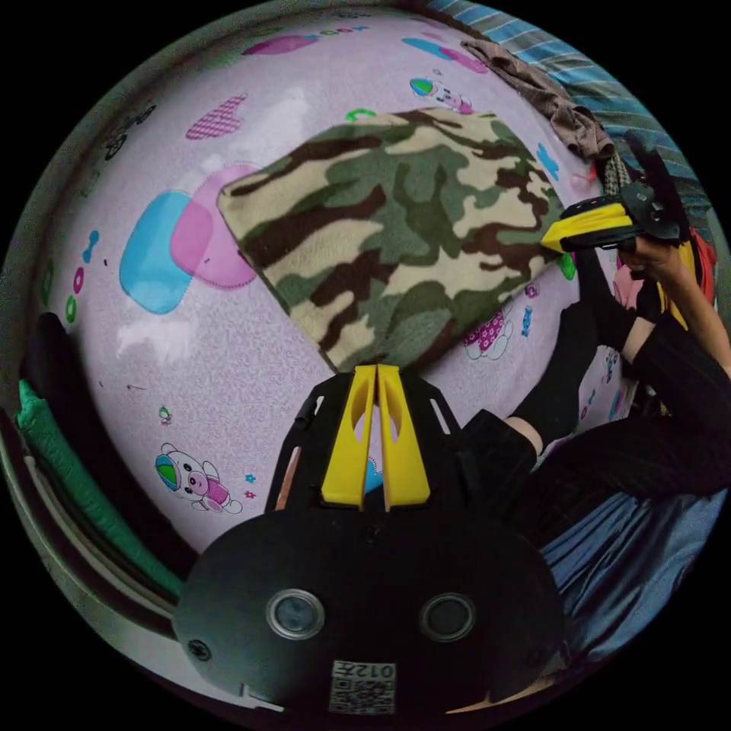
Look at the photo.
Find the depth of the point at 496,411. [millimeters] Answer in a sentence. Answer: The distance between the lens and the point at 496,411 is 297 mm.
please estimate depth for the point at 384,287
[millimeters] Answer in a sentence. Answer: From the viewpoint of this photo, the point at 384,287 is 187 mm away.
Distance of the point at 445,539 from the lens, in millimeters? Answer in a sentence. Answer: The distance from the camera to the point at 445,539 comes out to 44 mm.
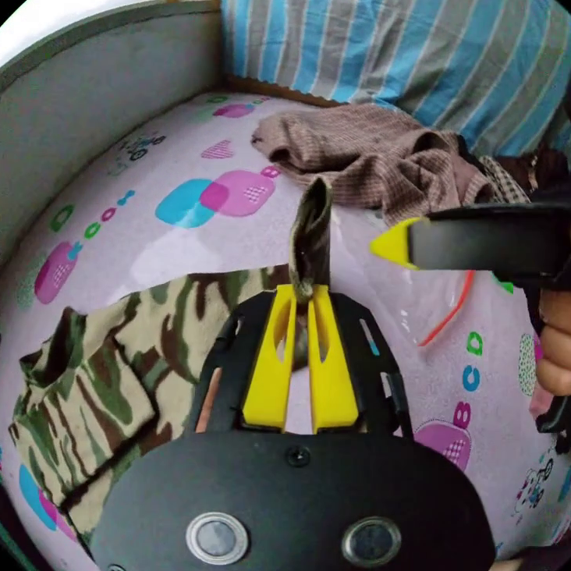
Find the depth of the point at 285,181. [millimeters] Answer in a sentence. Answer: The distance between the lens and the point at 285,181 is 423 mm.
please estimate depth for the point at 162,379
[millimeters] Answer in a sentence. Answer: From the viewpoint of this photo, the point at 162,379 is 245 mm away.
Distance of the point at 244,178 from the lens, in millimeters? Answer in a sentence. Answer: The distance from the camera to the point at 244,178 comes out to 423 mm.
